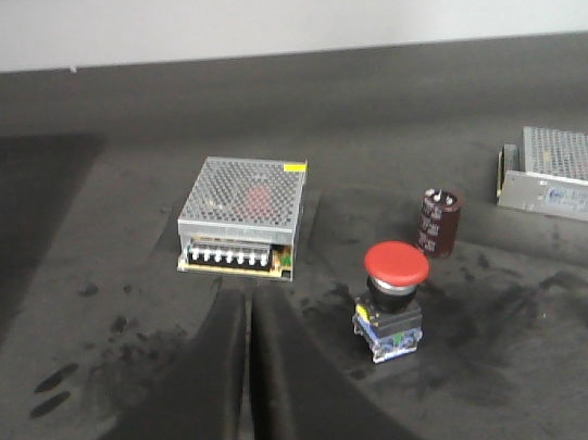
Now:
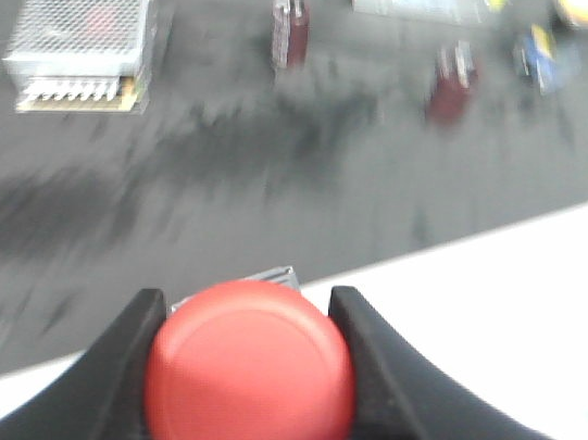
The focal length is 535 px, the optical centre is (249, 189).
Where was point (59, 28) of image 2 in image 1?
[222, 202]
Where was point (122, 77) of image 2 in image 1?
[275, 246]
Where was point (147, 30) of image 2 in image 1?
[300, 208]
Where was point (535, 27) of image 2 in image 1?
out of view
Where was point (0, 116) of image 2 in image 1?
[159, 273]
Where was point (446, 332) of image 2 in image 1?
out of view
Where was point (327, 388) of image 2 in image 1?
moved
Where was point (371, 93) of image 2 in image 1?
[527, 286]
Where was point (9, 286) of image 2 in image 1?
out of view
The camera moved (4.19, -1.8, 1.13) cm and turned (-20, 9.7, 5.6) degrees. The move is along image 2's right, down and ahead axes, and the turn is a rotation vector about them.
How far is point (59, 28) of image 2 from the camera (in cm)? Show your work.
Match in image 1: (222, 202)
Lens distortion: small
Corrected for the turn = (222, 202) rotated by (20, -9.7, -5.6) degrees = (116, 14)
Shift in x = 116 - 59 = 57 px
Pixels from centre = 116 - 249 = -133 px
Depth = (focal length * move right - pixels from centre * move ahead) / shift = (535 * 4.19 - (-133) * 1.13) / 57 = (2241.65 - (-150.29)) / 57 = 2391.94 / 57 = 42.0 cm
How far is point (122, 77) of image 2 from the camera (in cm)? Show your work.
Match in image 1: (275, 246)
Lens distortion: small
Corrected for the turn = (275, 246) rotated by (20, -9.7, -5.6) degrees = (179, 58)
Shift in x = 179 - 122 = 57 px
Pixels from centre = 179 - 249 = -70 px
Depth = (focal length * move right - pixels from centre * move ahead) / shift = (535 * 4.19 - (-70) * 1.13) / 57 = (2241.65 - (-79.1)) / 57 = 2320.75 / 57 = 40.7 cm
